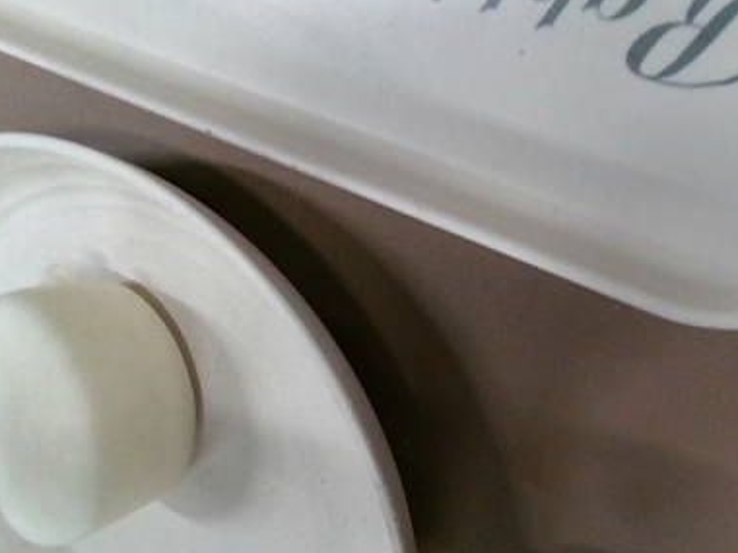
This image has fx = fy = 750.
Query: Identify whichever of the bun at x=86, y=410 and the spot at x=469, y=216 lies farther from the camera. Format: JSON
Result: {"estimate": "bun at x=86, y=410"}
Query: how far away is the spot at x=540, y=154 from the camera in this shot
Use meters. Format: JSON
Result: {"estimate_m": 0.141}
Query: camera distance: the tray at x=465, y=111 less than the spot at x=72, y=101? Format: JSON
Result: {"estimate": true}
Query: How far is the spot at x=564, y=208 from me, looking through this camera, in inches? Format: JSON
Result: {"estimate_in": 5.5}
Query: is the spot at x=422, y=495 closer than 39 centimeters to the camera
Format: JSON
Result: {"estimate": true}
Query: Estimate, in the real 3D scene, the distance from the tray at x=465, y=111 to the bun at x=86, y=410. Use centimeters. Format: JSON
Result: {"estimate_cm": 10.7}
